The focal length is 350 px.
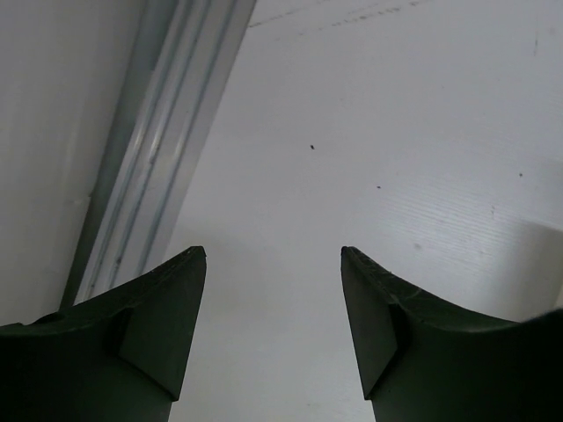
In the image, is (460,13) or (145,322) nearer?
(145,322)

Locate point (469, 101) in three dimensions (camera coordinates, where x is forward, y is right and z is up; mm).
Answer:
(349, 190, 117)

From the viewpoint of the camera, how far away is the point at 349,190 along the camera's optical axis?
35.8cm

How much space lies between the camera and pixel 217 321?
36.5 cm

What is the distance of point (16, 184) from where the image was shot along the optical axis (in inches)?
12.92

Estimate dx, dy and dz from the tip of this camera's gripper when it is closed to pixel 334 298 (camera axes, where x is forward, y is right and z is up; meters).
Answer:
(0.203, 0.058, -0.068)

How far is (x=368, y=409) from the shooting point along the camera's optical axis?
0.101 meters

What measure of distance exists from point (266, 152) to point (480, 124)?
22.1cm

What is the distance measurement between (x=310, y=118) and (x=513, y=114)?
8.04 inches

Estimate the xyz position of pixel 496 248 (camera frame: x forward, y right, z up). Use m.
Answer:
(0.338, 0.211, -0.032)

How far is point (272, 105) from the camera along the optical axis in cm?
37.2

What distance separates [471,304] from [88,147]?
0.470m

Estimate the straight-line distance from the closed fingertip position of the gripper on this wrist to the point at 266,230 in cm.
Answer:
21.6

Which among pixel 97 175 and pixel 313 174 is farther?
pixel 97 175

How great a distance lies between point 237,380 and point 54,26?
15.26 inches

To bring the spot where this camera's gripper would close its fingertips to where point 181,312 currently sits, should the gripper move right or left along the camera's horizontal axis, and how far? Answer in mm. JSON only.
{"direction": "left", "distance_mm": 29}

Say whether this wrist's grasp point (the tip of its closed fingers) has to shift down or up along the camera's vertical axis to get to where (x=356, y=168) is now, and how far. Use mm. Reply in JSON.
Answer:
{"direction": "up", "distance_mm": 66}

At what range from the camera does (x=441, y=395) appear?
0.060 meters

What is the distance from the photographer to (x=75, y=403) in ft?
0.203

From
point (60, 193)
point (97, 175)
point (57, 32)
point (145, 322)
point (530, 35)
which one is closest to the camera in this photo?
point (145, 322)

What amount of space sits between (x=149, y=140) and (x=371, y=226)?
0.275 meters

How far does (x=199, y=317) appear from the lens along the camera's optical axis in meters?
0.368

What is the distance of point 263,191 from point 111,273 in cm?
21.0

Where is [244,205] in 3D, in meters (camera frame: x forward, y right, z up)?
(0.369, -0.043, 0.011)

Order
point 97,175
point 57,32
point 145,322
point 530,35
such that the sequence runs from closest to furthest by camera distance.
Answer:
point 145,322 → point 57,32 → point 530,35 → point 97,175

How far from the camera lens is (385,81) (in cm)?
36.0

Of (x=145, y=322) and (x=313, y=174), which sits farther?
(x=313, y=174)
